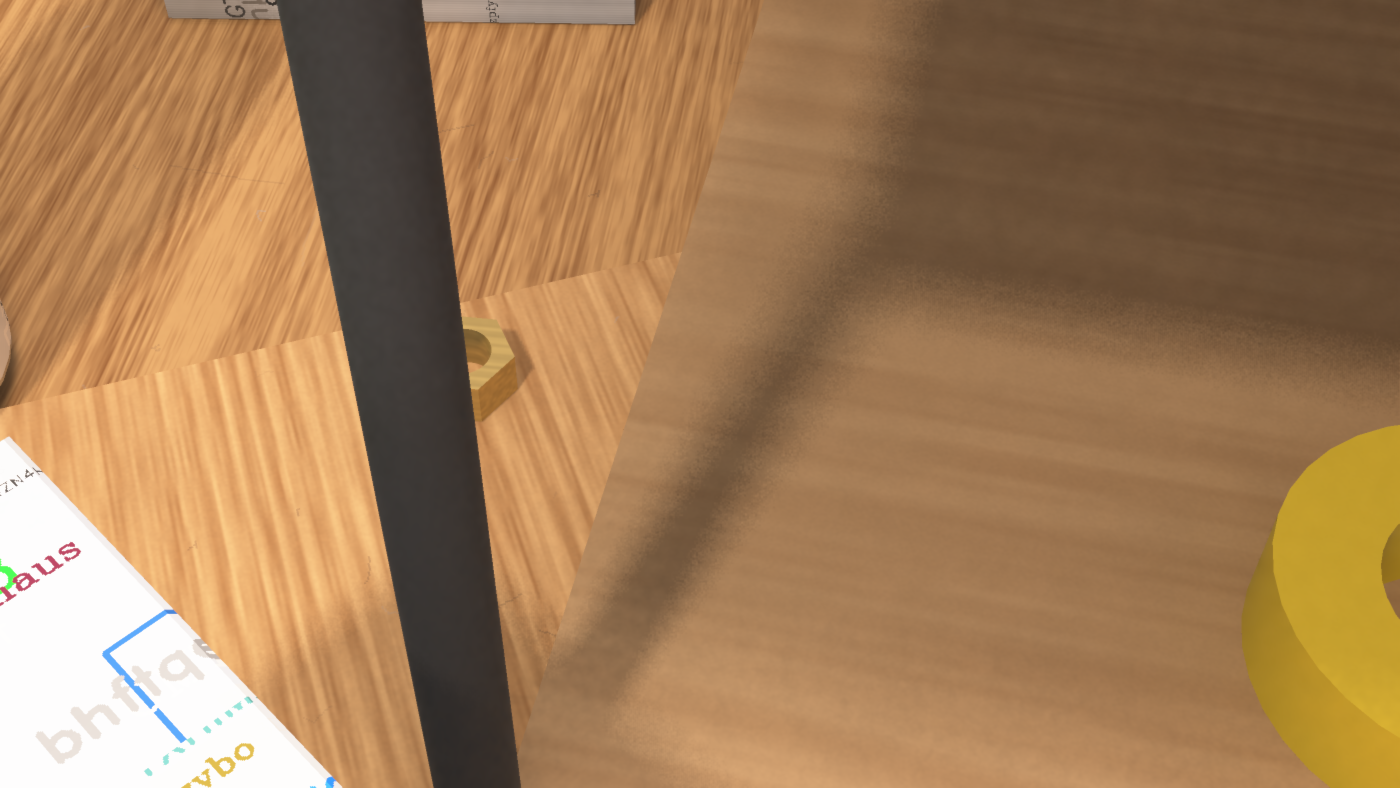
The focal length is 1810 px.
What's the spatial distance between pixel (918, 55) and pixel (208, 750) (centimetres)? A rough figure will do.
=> 25
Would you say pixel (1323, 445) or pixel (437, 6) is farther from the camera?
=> pixel (437, 6)
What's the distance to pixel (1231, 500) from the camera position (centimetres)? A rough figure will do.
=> 29
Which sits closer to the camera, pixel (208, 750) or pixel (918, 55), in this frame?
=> pixel (208, 750)
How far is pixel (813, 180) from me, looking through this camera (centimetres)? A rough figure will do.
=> 34
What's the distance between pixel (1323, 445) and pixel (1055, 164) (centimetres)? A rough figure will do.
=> 8
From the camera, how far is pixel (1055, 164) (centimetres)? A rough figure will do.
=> 34
